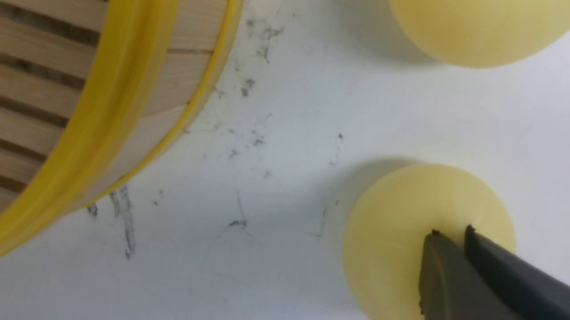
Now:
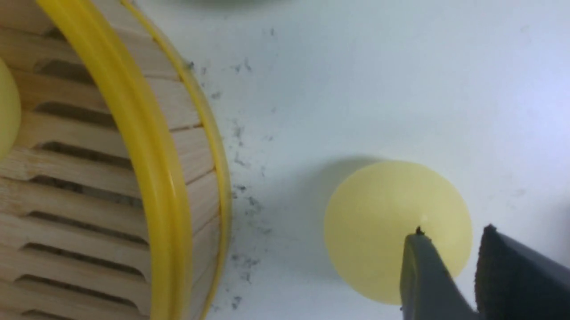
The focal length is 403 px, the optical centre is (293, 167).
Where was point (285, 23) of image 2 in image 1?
out of view
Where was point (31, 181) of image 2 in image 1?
out of view
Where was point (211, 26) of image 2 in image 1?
out of view
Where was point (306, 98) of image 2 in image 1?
out of view
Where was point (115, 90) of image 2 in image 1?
out of view
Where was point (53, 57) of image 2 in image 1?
out of view
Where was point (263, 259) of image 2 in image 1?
[291, 29]
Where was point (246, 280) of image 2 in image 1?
[266, 59]
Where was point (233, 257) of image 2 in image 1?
[250, 25]
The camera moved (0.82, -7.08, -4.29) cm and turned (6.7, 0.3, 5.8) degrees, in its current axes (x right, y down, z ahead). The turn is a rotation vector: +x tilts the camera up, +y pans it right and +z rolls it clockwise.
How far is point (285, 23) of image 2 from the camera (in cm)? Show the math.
Match in image 1: out of view, so can't triangulate
Depth ≈ 16.2 cm
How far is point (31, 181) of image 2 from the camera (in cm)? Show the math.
Match in image 1: out of view, so can't triangulate
Depth ≈ 15.3 cm
